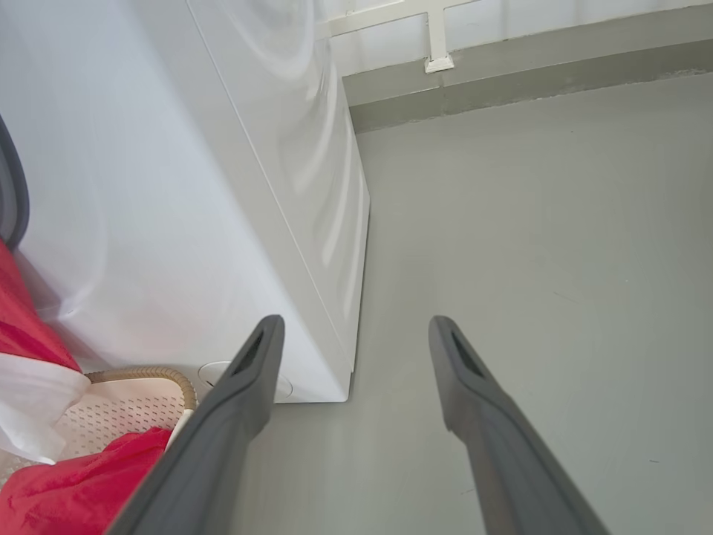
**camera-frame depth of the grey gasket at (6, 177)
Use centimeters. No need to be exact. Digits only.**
24

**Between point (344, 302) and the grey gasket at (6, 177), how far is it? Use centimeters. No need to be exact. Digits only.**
32

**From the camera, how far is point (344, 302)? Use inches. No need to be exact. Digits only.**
17

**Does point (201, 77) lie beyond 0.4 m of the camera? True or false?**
False

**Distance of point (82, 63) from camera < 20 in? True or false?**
True

